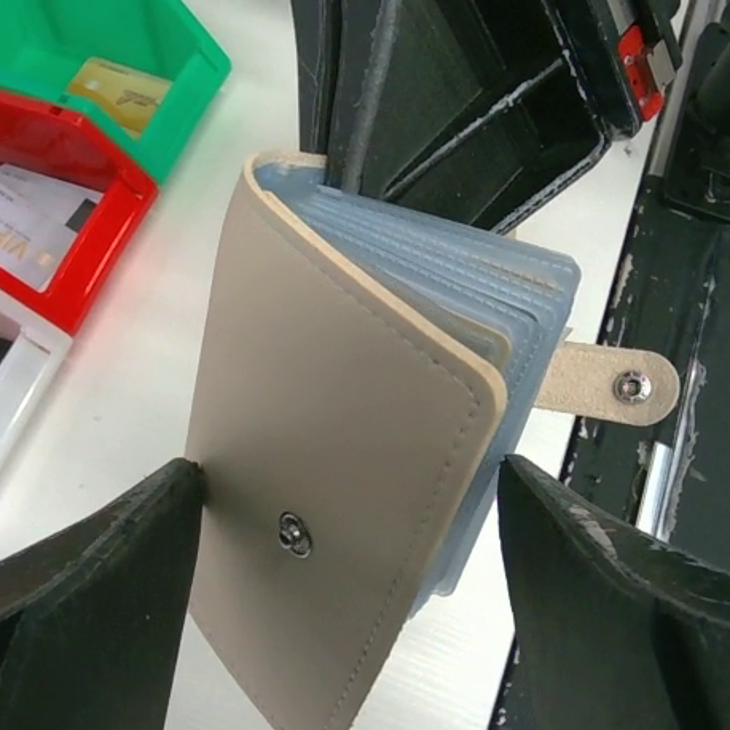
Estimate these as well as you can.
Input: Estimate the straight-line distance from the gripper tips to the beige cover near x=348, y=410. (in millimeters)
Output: Approx. 36 millimeters.
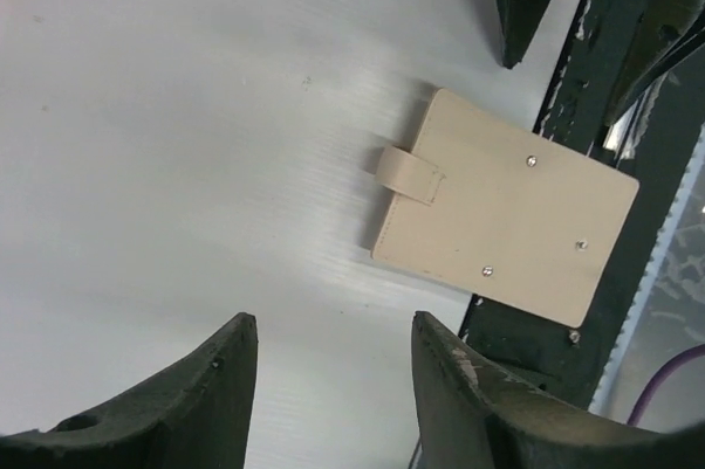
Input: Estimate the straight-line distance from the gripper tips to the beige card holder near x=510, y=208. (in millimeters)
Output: Approx. 200 millimeters.
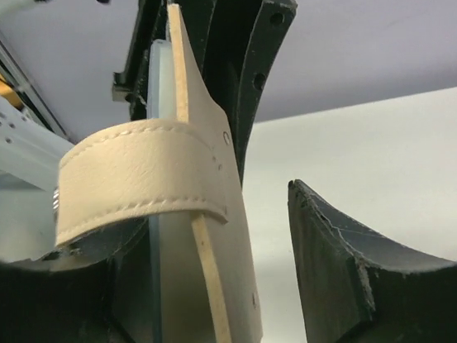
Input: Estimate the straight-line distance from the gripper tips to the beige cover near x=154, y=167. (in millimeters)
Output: Approx. 75 millimeters.
